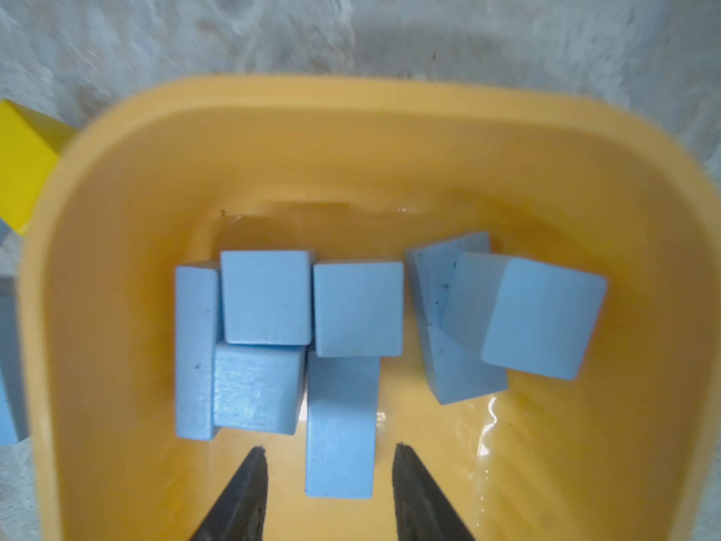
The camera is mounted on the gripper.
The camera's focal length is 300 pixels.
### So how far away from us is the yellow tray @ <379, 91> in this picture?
about 6.4 cm

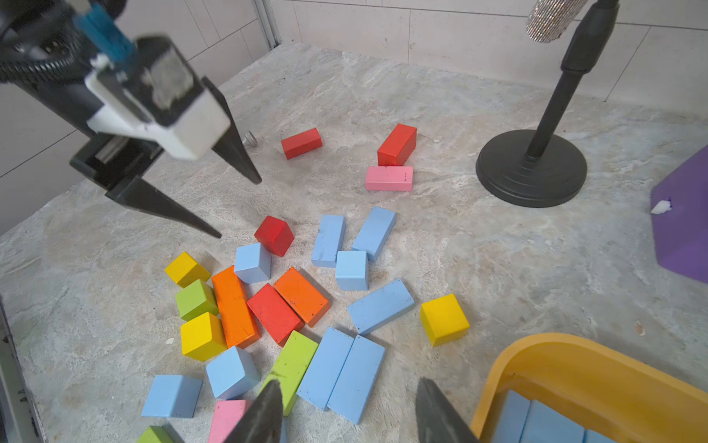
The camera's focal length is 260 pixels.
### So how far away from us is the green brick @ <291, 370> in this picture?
about 23.0 cm

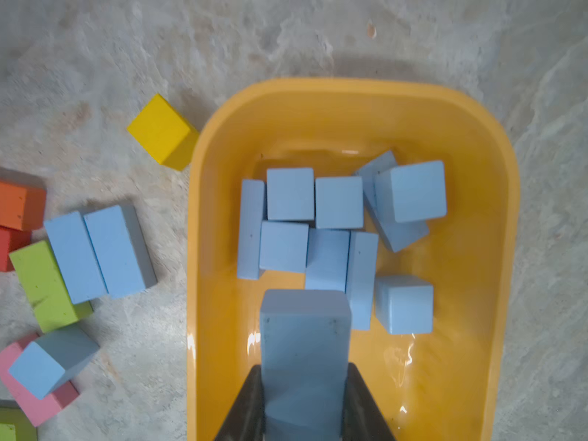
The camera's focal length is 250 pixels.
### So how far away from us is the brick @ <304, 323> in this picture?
about 7.2 cm

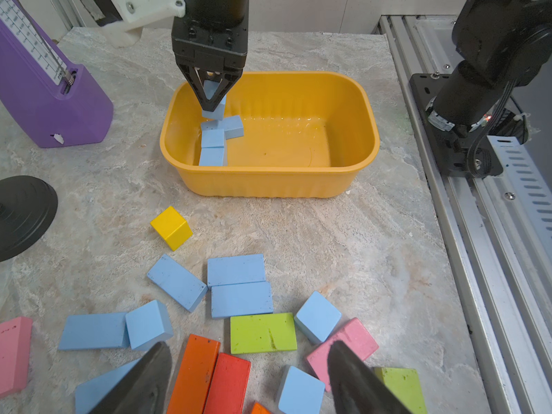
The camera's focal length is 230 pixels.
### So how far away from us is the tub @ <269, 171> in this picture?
about 23.0 cm

